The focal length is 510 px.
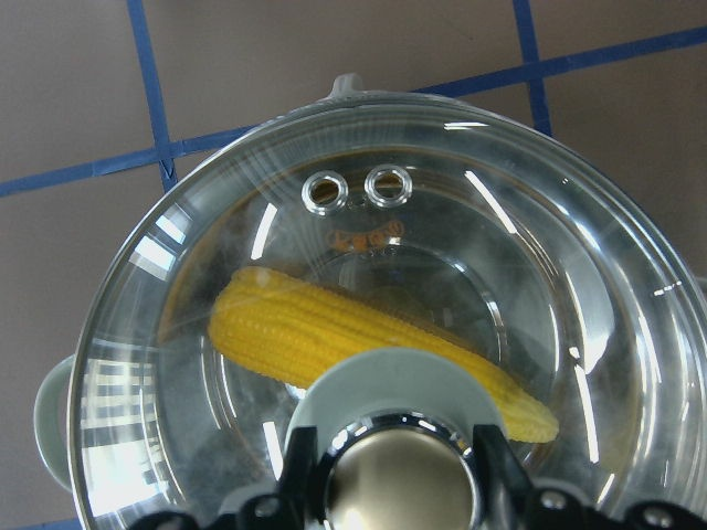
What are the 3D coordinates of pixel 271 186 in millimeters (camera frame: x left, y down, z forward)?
(38, -33, 221)

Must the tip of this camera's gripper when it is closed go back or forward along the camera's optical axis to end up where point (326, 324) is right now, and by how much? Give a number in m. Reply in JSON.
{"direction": "forward", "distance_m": 0.083}

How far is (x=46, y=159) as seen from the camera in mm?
343

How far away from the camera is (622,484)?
213 millimetres

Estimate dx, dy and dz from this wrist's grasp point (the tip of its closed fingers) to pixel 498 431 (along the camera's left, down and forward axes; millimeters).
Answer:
(-29, -11, -11)

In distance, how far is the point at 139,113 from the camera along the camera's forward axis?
337 mm

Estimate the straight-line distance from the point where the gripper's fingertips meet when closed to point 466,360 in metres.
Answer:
0.105

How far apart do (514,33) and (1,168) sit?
0.350 metres

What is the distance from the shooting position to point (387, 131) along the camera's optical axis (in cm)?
20.5

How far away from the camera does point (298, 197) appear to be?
9.18 inches

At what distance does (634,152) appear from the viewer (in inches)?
12.49

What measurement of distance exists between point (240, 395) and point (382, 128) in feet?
0.519

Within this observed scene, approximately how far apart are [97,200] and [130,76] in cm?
8.5

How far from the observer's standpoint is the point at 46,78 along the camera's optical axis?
0.340 metres

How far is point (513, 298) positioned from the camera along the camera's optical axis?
10.76 inches

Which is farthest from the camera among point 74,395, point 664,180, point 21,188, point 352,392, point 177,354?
point 21,188

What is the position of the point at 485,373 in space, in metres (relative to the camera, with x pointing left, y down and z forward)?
(-0.062, 0.056, 0.255)

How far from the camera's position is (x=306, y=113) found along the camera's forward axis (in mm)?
197

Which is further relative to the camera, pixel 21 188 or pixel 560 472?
pixel 21 188

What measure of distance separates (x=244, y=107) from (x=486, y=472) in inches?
10.72

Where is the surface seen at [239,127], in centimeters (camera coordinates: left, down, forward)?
(7.9, -8.7, 33.3)

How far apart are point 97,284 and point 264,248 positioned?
165 mm

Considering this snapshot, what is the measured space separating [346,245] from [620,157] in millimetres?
184

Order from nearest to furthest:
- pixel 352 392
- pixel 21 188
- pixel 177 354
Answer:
pixel 352 392, pixel 177 354, pixel 21 188

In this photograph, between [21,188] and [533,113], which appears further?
[21,188]

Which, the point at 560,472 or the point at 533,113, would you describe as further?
the point at 533,113

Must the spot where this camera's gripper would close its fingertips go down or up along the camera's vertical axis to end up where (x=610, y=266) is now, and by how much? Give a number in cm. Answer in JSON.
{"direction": "up", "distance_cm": 5.8}
